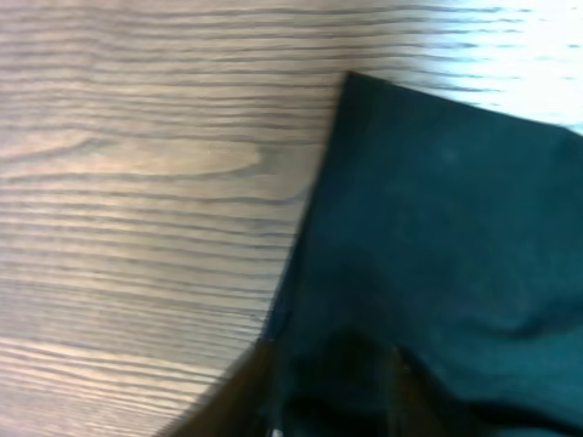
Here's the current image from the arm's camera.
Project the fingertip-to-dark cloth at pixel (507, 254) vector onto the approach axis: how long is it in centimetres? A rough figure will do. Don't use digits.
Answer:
six centimetres
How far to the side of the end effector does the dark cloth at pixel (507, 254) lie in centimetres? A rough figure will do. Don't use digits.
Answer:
right seven centimetres
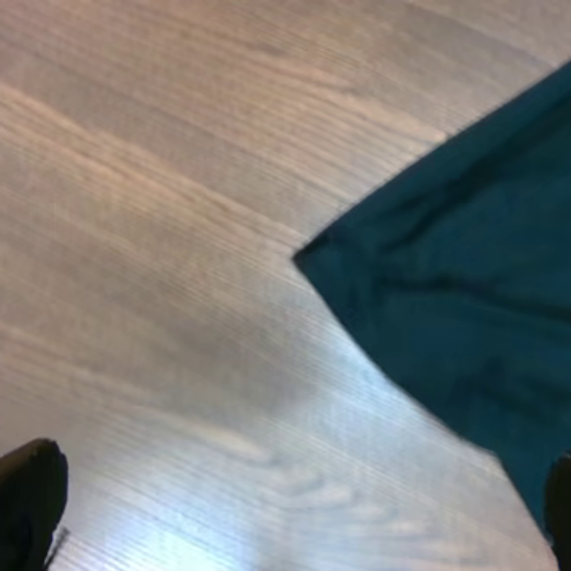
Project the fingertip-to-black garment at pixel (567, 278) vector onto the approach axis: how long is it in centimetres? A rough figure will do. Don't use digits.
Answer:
thirty centimetres
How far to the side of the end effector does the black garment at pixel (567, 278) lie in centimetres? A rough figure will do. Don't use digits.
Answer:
right twenty centimetres
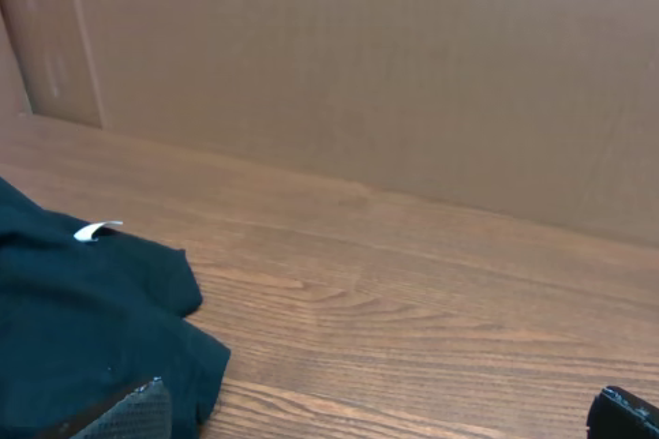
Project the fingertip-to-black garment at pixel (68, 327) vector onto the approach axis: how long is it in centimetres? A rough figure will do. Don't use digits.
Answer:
thirteen centimetres
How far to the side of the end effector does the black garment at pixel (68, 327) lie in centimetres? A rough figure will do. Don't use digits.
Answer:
left seventeen centimetres
